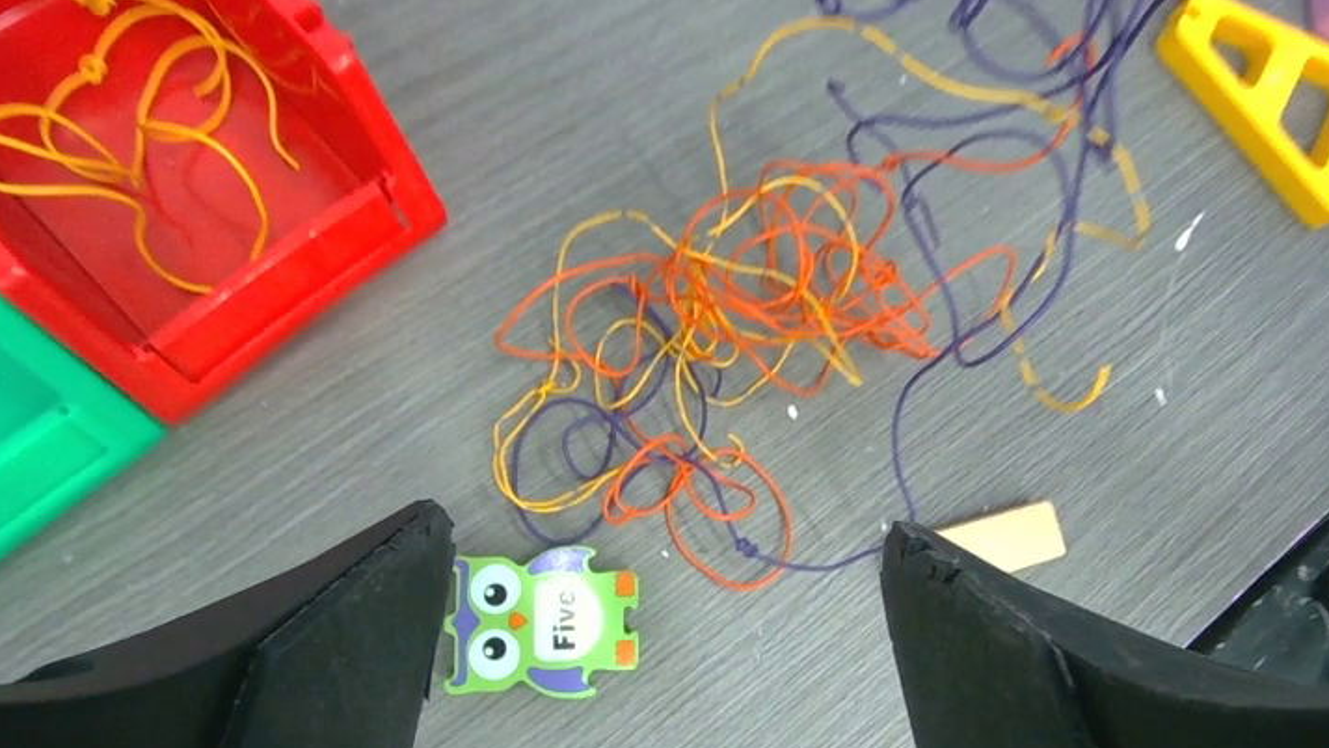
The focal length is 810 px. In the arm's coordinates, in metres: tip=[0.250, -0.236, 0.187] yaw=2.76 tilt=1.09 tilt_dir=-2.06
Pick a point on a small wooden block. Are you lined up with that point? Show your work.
Small wooden block: at (1013, 538)
Going straight down, the gripper lands at: (588, 567)
Error right in the image ≈ 0.179 m
Error up in the image ≈ 0.013 m
Image right, in the arm's axes = (cos(yaw), sin(yaw)) = (cos(2.76), sin(2.76)) = (-0.928, 0.372)
Image up, in the arm's axes = (-sin(yaw), cos(yaw)) = (-0.372, -0.928)
Move = error right × image right + error up × image up = 0.179 × (-0.928, 0.372) + 0.013 × (-0.372, -0.928) = (-0.171, 0.055) m
New position = tip + move = (0.250, -0.236) + (-0.171, 0.055) = (0.079, -0.181) m
Distance to move = √((-0.171)² + 0.055²) = 0.180 m
Lined up (within 0.02 m)? 0.180 ≥ 0.02, so no
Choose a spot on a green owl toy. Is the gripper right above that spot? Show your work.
Green owl toy: at (535, 626)
Going straight down, the gripper lands at: (588, 567)
Error right in the image ≈ -0.018 m
Error up in the image ≈ -0.021 m
Image right, in the arm's axes = (cos(yaw), sin(yaw)) = (cos(2.76), sin(2.76)) = (-0.928, 0.372)
Image up, in the arm's axes = (-sin(yaw), cos(yaw)) = (-0.372, -0.928)
Move = error right × image right + error up × image up = -0.018 × (-0.928, 0.372) + (-0.021) × (-0.372, -0.928) = (0.025, 0.013) m
New position = tip + move = (0.250, -0.236) + (0.025, 0.013) = (0.275, -0.223) m
Distance to move = √(0.025² + 0.013²) = 0.028 m
Lined up (within 0.02 m)? 0.028 ≥ 0.02, so no
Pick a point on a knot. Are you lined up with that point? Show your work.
Knot: at (92, 64)
Going straight down, the gripper lands at: (588, 567)
Error right in the image ≈ -0.189 m
Error up in the image ≈ 0.185 m
Image right, in the arm's axes = (cos(yaw), sin(yaw)) = (cos(2.76), sin(2.76)) = (-0.928, 0.372)
Image up, in the arm's axes = (-sin(yaw), cos(yaw)) = (-0.372, -0.928)
Move = error right × image right + error up × image up = -0.189 × (-0.928, 0.372) + 0.185 × (-0.372, -0.928) = (0.107, -0.242) m
New position = tip + move = (0.250, -0.236) + (0.107, -0.242) = (0.357, -0.478) m
Distance to move = √(0.107² + (-0.242)²) = 0.265 m
Lined up (within 0.02 m)? 0.265 ≥ 0.02, so no
